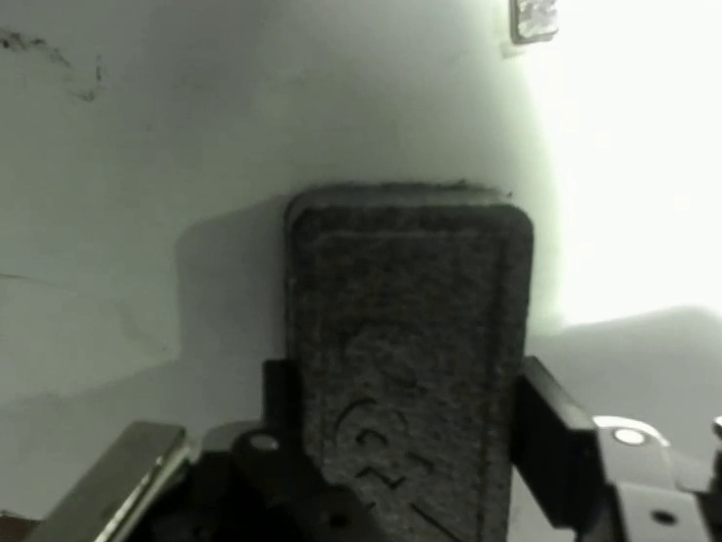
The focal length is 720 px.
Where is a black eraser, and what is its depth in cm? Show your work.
Pixel: (414, 280)
Endpoints: (297, 370), (518, 370)
Size in the image = 518 - 297 = 221 px
Actual size ≈ 4.3 cm
Distance = focal length × actual size / size in the image = 720 × 4.3 / 221 = 14.0 cm
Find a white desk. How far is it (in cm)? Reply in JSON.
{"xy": [95, 241], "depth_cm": 17.6}
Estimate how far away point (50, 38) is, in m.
0.166
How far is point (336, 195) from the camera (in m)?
0.151
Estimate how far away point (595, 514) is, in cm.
11.3
